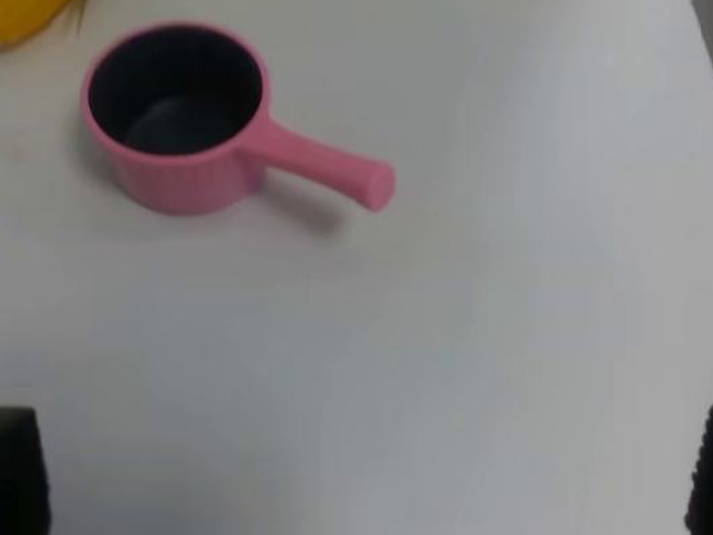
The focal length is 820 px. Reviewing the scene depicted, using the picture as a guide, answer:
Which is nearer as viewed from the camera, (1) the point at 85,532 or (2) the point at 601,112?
(1) the point at 85,532

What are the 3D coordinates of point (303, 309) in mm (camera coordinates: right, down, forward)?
(-25, 20, 394)

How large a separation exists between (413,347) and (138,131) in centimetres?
18.6

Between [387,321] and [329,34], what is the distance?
0.19 m

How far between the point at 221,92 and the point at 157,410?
17.1cm

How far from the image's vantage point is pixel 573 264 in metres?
0.41

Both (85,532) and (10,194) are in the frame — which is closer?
(85,532)

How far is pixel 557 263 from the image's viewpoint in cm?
40.6

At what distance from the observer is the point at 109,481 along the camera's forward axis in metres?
0.35

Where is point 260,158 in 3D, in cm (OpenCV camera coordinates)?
(-4.3, -5.0, 37.2)

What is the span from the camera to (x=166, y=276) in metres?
0.40

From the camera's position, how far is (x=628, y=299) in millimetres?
396

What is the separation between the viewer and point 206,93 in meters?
0.44

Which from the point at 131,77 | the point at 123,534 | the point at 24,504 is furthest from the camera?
the point at 131,77

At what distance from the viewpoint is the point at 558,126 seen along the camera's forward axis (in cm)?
44.8

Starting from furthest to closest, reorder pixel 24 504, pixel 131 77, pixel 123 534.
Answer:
1. pixel 131 77
2. pixel 123 534
3. pixel 24 504

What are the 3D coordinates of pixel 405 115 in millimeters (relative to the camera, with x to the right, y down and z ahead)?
(27, -84, 451)

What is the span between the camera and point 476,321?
1.282ft

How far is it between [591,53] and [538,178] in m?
0.10

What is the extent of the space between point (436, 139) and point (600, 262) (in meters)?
0.11

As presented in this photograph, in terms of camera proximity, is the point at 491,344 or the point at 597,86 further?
the point at 597,86

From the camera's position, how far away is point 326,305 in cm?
39.5

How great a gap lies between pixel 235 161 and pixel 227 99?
0.234 ft
